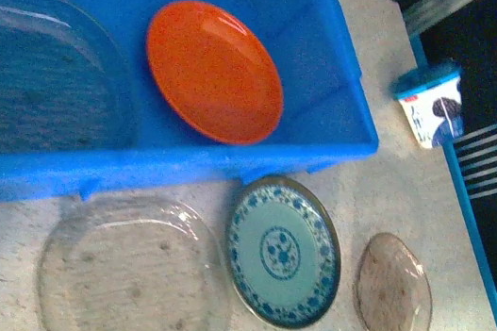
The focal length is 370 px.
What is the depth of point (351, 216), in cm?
45.6
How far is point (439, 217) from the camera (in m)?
0.584
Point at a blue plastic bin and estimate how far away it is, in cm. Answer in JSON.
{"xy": [324, 129], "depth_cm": 37.6}
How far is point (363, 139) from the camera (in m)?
0.344
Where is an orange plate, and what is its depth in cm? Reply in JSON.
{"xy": [215, 73], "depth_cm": 36.5}
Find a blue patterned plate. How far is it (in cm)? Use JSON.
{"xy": [282, 242], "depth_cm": 37.5}
